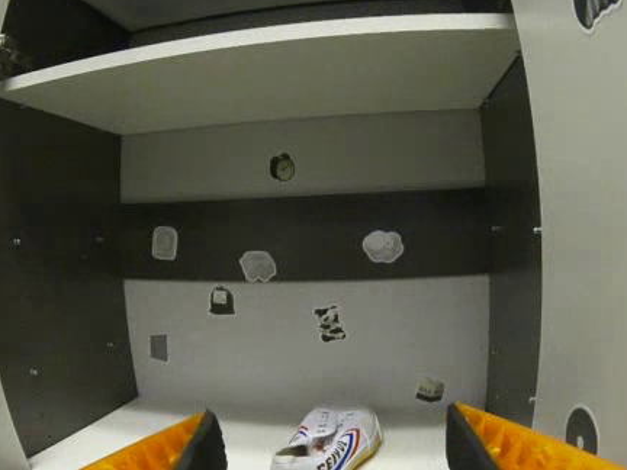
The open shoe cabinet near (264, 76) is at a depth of 390 millimeters.
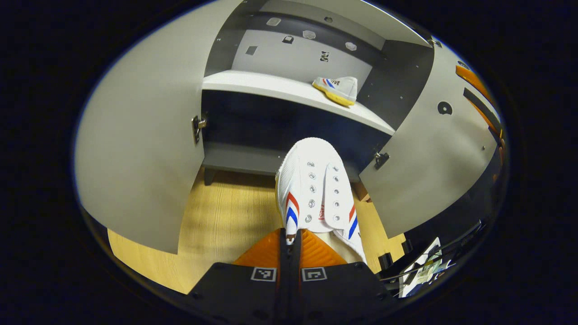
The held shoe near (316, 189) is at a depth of 150 millimeters.
